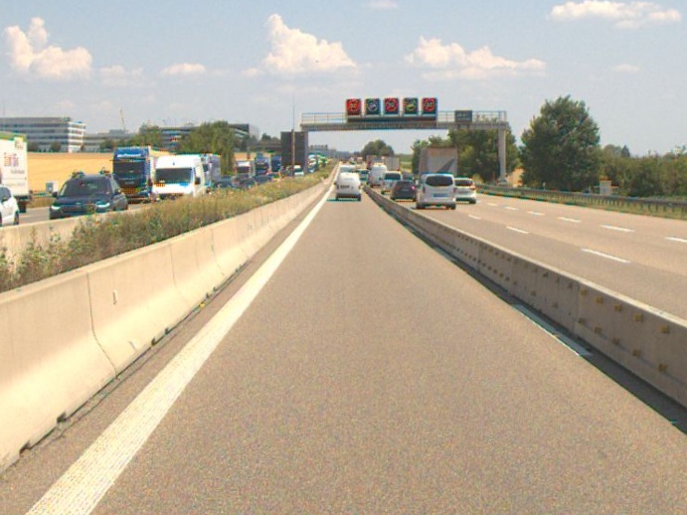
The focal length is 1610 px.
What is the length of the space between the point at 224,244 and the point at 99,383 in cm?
1457

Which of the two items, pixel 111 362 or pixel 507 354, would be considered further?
pixel 507 354

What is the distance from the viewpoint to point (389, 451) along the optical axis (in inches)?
363

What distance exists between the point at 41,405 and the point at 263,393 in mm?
2313

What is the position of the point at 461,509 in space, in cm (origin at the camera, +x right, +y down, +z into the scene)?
(56, 113, 761)

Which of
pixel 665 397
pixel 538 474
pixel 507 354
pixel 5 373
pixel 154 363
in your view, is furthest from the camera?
pixel 507 354

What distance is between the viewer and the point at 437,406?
11049mm

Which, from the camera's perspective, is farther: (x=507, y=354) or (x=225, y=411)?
(x=507, y=354)

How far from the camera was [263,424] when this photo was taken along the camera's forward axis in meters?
10.2

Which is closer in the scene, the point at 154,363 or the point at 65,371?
the point at 65,371

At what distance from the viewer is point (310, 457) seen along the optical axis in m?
8.99

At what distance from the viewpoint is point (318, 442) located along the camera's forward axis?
9507 millimetres

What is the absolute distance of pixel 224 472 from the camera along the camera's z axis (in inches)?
333

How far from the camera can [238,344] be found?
49.3ft

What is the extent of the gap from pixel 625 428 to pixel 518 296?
11634 millimetres

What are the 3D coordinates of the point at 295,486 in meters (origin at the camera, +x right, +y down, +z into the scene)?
(-0.24, 1.09, 8.10)

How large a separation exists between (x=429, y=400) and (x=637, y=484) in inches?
130

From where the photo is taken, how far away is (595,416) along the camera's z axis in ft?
35.0

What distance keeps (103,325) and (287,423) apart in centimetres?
308

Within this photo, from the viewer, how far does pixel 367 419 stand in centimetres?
1045

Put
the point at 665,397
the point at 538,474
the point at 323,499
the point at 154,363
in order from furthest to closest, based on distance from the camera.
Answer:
1. the point at 154,363
2. the point at 665,397
3. the point at 538,474
4. the point at 323,499

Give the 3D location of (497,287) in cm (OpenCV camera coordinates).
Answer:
(224, 42, 2343)

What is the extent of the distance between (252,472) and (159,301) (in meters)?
7.83
